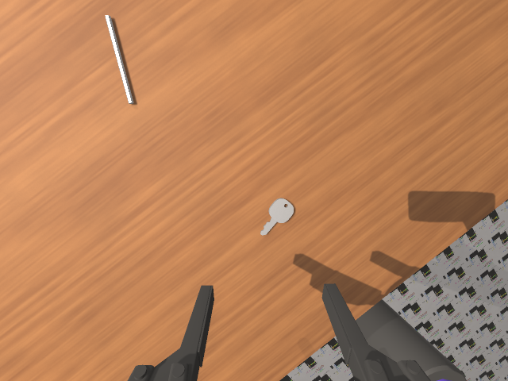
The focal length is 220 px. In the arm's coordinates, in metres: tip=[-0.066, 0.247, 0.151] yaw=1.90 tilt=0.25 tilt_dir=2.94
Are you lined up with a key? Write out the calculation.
Key: at (278, 213)
Spot straight below the gripper: (250, 236)
Offset right in the image: about 0.029 m
Offset up in the image: about 0.024 m
Image right, in the arm's axes = (cos(yaw), sin(yaw)) = (cos(1.90), sin(1.90)) = (-0.323, 0.946)
Image up, in the arm's axes = (-sin(yaw), cos(yaw)) = (-0.946, -0.323)
Move = offset right * image right + offset up * image up = 0.029 * (-0.323, 0.946) + 0.024 * (-0.946, -0.323) = (-0.032, 0.020) m
Target = tip + move = (-0.066, 0.247) + (-0.032, 0.020) = (-0.098, 0.267) m
Distance to move = sqrt((-0.032)^2 + 0.020^2) = 0.038 m
Lined up (within 0.02 m)? 0.038 >= 0.02, so no
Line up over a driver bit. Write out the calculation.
Driver bit: at (119, 59)
Spot straight below the gripper: (250, 236)
Offset right in the image: about -0.104 m
Offset up in the image: about 0.159 m
Image right, in the arm's axes = (cos(yaw), sin(yaw)) = (cos(1.90), sin(1.90)) = (-0.323, 0.946)
Image up, in the arm's axes = (-sin(yaw), cos(yaw)) = (-0.946, -0.323)
Move = offset right * image right + offset up * image up = -0.104 * (-0.323, 0.946) + 0.159 * (-0.946, -0.323) = (-0.117, -0.150) m
Target = tip + move = (-0.066, 0.247) + (-0.117, -0.150) = (-0.183, 0.097) m
Distance to move = sqrt((-0.117)^2 + (-0.150)^2) = 0.190 m
Lined up before moving (within 0.02 m)? 0.190 >= 0.02, so no
